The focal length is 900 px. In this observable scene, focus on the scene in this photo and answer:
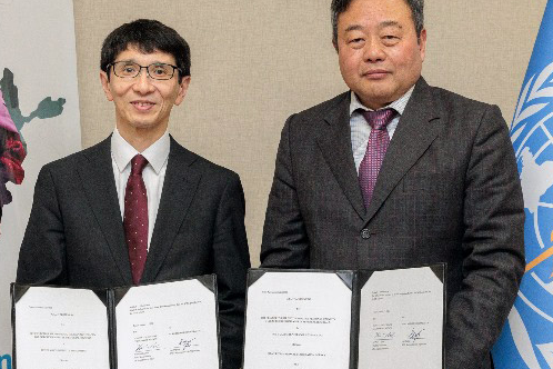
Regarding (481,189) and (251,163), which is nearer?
(481,189)

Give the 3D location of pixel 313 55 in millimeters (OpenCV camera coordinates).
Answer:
(133, -461, 3195)

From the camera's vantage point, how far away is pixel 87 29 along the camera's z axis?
311 centimetres

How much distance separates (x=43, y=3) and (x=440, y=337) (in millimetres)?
1584

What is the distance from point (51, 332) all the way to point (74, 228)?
29cm

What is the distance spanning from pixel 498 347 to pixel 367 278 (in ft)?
1.93

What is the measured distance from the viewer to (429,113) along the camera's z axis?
1.99m

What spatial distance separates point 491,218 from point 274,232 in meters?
0.50

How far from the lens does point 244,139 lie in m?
3.20

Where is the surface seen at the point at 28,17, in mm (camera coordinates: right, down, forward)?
(-716, -484, 2616)

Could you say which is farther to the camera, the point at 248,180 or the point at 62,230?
the point at 248,180

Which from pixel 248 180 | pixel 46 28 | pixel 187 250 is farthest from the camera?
pixel 248 180

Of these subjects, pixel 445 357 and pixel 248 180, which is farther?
pixel 248 180

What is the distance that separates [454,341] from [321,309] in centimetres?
28

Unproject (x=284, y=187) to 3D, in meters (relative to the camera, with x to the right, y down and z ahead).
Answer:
(0.02, 0.01, 2.10)

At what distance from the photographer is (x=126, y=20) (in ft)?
10.3

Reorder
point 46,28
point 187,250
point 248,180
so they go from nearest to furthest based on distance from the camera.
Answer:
point 187,250 < point 46,28 < point 248,180

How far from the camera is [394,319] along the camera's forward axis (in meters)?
1.79

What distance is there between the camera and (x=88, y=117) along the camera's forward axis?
3127mm

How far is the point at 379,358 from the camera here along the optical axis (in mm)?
1795

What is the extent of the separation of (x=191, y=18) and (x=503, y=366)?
1.65 meters

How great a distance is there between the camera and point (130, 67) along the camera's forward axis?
7.11 feet

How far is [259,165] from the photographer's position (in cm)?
319
